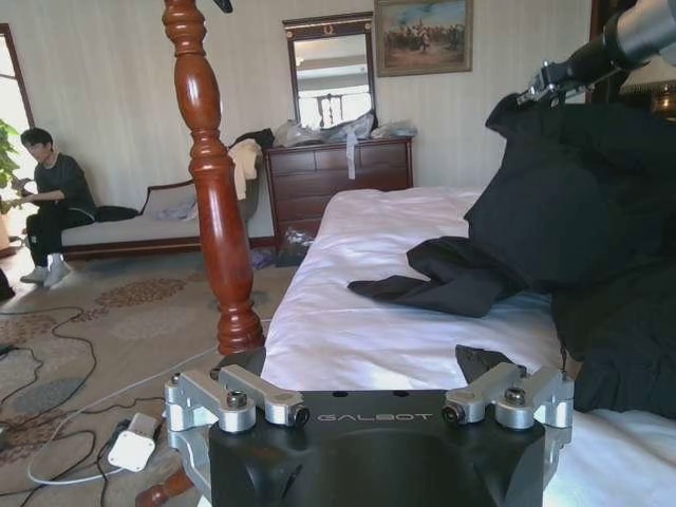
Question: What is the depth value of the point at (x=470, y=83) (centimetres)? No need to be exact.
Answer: The distance from the camera to the point at (x=470, y=83) is 360 centimetres.

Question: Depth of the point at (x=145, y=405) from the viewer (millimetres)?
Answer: The point at (x=145, y=405) is at a depth of 1507 millimetres.

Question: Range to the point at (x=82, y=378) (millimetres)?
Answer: From the lens, the point at (x=82, y=378) is about 1732 millimetres away.

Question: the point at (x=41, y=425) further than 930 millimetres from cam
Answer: Yes

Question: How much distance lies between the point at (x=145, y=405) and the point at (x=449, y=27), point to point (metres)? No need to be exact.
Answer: The segment joining the point at (x=145, y=405) and the point at (x=449, y=27) has a length of 3.56 metres.

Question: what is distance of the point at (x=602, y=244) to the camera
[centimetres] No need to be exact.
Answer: The camera is separated from the point at (x=602, y=244) by 42 centimetres.

